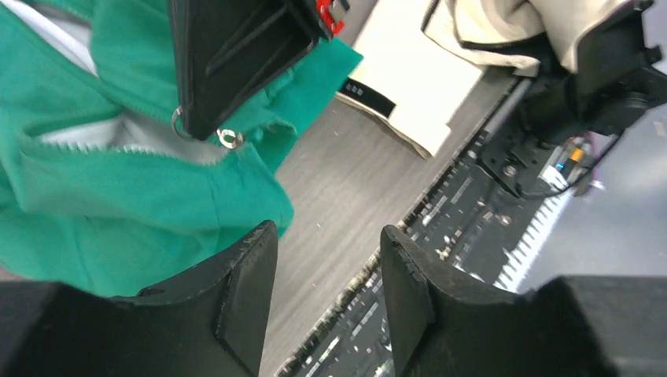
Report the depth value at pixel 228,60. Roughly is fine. Somewhere near 0.16 metres.
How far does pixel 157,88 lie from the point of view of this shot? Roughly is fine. Around 0.20 metres.
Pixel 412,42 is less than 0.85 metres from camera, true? Yes
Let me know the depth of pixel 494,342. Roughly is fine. Pixel 494,342 sits about 0.05 metres away.
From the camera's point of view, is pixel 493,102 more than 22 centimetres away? Yes
